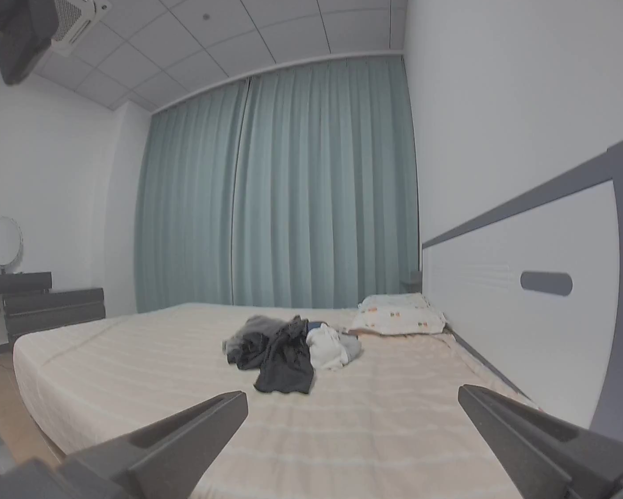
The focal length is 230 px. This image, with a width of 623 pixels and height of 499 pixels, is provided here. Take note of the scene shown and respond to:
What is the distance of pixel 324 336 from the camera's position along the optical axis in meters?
0.683

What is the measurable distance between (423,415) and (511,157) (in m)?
0.615

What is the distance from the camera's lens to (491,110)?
46.9 centimetres

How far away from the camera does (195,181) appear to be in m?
2.415

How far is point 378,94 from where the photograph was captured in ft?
6.396

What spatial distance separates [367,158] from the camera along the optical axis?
193.4cm

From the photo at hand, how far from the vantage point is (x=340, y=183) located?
6.465 feet

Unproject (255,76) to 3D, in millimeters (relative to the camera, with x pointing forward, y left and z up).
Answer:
(2352, 695, 2003)

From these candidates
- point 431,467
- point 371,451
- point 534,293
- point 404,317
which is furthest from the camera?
point 404,317

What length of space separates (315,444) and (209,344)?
69.5 cm

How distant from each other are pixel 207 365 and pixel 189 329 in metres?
0.501

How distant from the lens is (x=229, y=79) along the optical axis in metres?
2.390

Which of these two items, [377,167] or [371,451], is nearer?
[371,451]

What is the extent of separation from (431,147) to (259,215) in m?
1.534

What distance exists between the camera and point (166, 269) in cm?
245.8

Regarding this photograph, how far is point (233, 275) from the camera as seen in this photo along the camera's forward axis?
7.121 feet

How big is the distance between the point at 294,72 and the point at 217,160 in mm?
1263

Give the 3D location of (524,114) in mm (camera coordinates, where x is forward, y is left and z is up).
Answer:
(325, -433, 311)

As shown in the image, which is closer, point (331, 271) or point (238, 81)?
point (331, 271)

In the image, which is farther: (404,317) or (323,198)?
(323,198)

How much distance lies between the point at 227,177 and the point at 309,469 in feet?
8.034

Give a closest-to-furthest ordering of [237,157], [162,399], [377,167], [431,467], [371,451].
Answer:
[431,467] < [371,451] < [162,399] < [377,167] < [237,157]

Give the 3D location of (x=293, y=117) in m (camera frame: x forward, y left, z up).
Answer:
(2.157, 0.206, 1.306)
